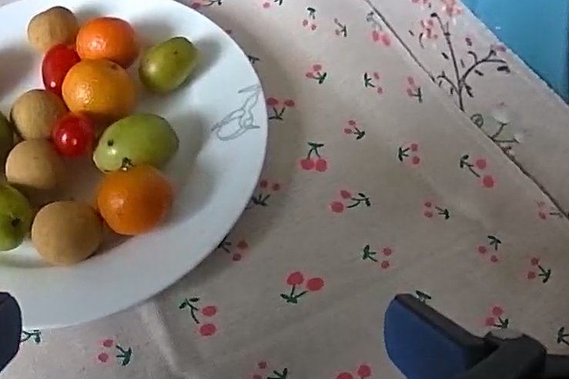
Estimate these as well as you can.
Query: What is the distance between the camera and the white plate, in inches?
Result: 10.7 in
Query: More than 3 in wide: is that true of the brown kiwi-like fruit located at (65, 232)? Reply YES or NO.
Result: NO
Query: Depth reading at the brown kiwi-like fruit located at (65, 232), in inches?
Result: 8.7 in
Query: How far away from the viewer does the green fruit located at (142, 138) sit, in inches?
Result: 9.5 in
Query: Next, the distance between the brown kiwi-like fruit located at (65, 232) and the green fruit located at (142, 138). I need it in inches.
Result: 2.1 in
